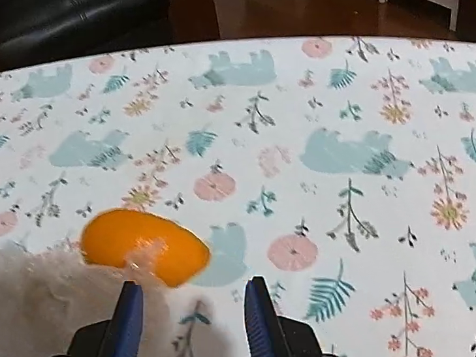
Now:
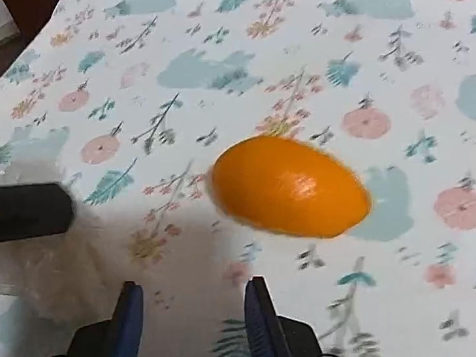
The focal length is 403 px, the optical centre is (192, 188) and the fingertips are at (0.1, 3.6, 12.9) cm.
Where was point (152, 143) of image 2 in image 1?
[42, 217]
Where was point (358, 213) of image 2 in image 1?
[197, 265]
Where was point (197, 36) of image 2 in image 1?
[84, 118]
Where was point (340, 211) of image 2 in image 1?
[181, 265]
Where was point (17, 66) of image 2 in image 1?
out of view
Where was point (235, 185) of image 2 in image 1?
[94, 251]
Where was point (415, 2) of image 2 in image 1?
[278, 65]
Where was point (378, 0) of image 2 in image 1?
[244, 68]
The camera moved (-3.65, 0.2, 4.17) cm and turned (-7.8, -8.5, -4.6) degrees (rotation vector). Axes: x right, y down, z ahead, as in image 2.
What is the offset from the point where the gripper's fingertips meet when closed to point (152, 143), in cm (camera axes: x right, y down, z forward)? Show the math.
Match in image 1: (42, 217)
Lens distortion: too large to triangulate
Depth ≈ 21.0 cm
Right of the camera = (x - centre x) × depth / focal length = (152 - 192) × 21.0 / 403 = -2.1 cm
Down from the camera = (y - centre y) × depth / focal length = (143 - 188) × 21.0 / 403 = -2.3 cm
From the fingertips = (right, down, depth) - fingertips = (-2.1, -2.3, 21.0) - (0.1, 3.6, 12.9) = (-2.2, -5.9, 8.1) cm
Between the fingers? no
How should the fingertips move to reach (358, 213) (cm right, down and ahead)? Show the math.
Match in image 1: (197, 265)
Lens distortion: too large to triangulate
Depth ≈ 14.6 cm
Right of the camera ≈ 6.4 cm
Down from the camera ≈ 1.0 cm
From the fingertips = (right, down, depth) - fingertips = (6.4, 1.0, 14.6) - (0.1, 3.6, 12.9) = (6.3, -2.6, 1.7) cm
Between the fingers? no
